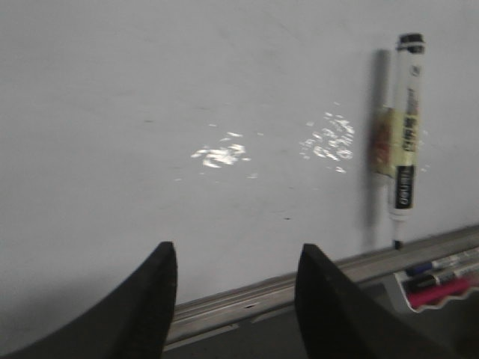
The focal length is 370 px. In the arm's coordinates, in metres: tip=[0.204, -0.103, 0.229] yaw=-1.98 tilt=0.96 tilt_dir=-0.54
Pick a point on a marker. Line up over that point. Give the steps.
Marker: at (405, 120)
Spot straight below the gripper: (192, 335)
Error right in the picture ≈ 0.117 m
Error up in the picture ≈ 0.120 m
Picture right, in the arm's axes = (cos(yaw), sin(yaw)) = (cos(-1.98), sin(-1.98)) = (-0.398, -0.917)
Picture up, in the arm's axes = (-sin(yaw), cos(yaw)) = (0.917, -0.398)
Move = error right · picture right + error up · picture up = 0.117 · (-0.398, -0.917) + 0.120 · (0.917, -0.398) = (0.063, -0.155) m
Target = tip + move = (0.204, -0.103) + (0.063, -0.155) = (0.267, -0.258) m
Length of the move = √(0.063² + (-0.155)²) = 0.167 m
Lined up already (within 0.02 m)? 0.167 ≥ 0.02, so no
